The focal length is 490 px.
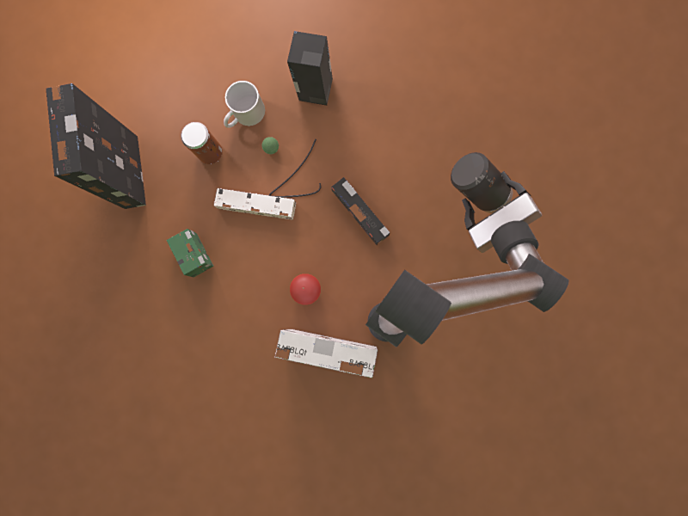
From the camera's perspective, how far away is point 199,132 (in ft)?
3.78

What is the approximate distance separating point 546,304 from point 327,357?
45.1 centimetres

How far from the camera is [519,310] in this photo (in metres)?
1.19

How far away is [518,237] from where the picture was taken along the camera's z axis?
89.0 cm

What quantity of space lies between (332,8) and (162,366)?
1031mm

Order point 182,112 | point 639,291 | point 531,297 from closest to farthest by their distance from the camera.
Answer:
point 531,297 < point 639,291 < point 182,112

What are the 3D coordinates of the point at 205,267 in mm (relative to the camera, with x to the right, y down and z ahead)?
(-342, 24, 1205)

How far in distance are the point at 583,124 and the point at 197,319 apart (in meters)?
1.09

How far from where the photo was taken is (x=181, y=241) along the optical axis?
3.862ft

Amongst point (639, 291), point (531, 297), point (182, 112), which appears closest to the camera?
point (531, 297)

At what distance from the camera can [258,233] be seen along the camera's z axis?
1.24 m

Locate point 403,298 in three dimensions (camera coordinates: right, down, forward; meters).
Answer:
(0.080, 0.054, 0.652)

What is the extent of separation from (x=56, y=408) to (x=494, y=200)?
45.21 inches

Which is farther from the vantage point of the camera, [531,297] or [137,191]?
[137,191]

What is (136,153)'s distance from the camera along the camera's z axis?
125.9 centimetres

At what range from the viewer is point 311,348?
3.428 feet

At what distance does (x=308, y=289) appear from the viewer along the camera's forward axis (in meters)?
1.15

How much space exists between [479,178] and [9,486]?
1309mm

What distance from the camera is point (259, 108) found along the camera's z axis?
123.0 cm

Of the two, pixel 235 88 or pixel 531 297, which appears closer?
pixel 531 297

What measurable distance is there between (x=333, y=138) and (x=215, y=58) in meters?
0.39

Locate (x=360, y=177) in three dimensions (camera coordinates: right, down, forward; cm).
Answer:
(4.3, -20.5, 124.7)
